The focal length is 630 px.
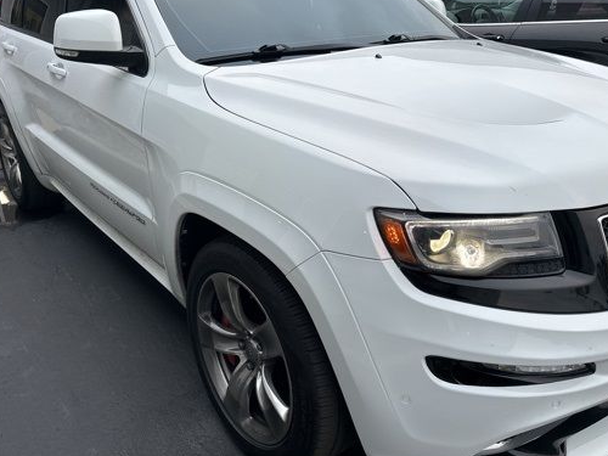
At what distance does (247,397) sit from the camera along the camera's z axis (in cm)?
233

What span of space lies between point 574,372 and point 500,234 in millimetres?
399

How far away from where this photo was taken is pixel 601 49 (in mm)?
4971

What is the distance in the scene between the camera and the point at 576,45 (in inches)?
201

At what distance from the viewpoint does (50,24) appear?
12.0 feet

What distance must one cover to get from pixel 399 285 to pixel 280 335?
0.49 m

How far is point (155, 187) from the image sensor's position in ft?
8.23

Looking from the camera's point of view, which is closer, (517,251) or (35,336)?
(517,251)

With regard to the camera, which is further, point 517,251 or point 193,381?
point 193,381

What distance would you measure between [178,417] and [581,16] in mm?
4457

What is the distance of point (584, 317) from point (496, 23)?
15.0ft

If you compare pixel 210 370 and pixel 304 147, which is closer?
pixel 304 147

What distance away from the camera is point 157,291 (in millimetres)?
3669

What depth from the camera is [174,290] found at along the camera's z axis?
265cm

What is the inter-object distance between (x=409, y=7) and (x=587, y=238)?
2100mm

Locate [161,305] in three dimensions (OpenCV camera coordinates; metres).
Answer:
(-0.80, 0.44, 3.51)

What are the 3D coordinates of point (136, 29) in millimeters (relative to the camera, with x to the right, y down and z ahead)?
(-707, -837, 2641)

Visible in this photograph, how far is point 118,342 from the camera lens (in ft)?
10.4

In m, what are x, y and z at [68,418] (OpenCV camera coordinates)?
(-1.00, 0.81, 2.63)

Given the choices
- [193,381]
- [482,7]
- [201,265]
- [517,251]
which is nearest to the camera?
[517,251]

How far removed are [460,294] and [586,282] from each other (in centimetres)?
32

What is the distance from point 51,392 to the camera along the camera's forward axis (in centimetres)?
279

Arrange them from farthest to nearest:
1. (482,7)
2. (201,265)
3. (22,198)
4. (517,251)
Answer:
(482,7) > (22,198) > (201,265) > (517,251)
